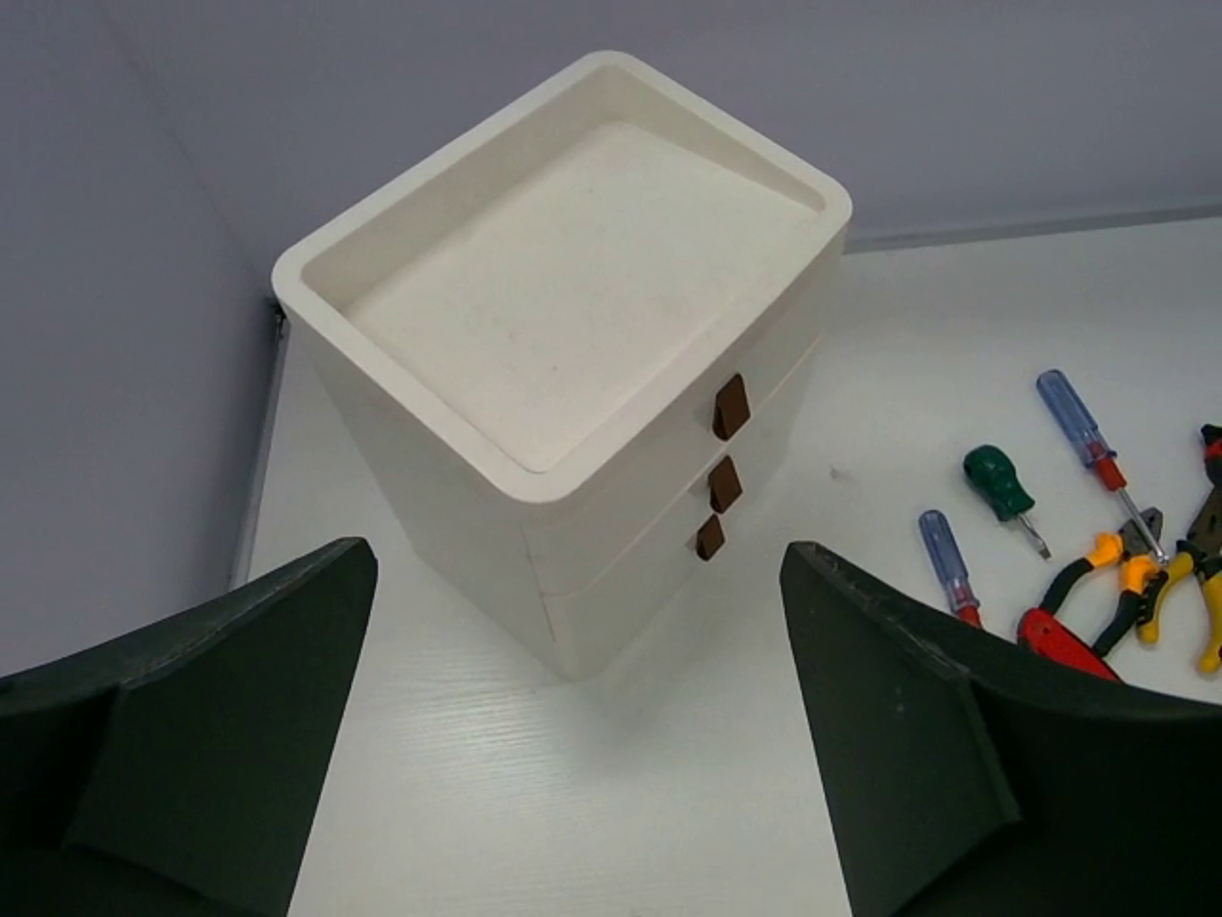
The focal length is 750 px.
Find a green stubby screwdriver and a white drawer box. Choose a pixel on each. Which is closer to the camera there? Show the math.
Green stubby screwdriver: pixel (990, 472), depth ≈ 56.8 cm
White drawer box: pixel (548, 323), depth ≈ 38.4 cm
Compare the depths: 38.4 < 56.8
Closer to the camera: white drawer box
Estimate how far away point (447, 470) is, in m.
0.354
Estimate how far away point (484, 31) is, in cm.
56.5
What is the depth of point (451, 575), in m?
0.542
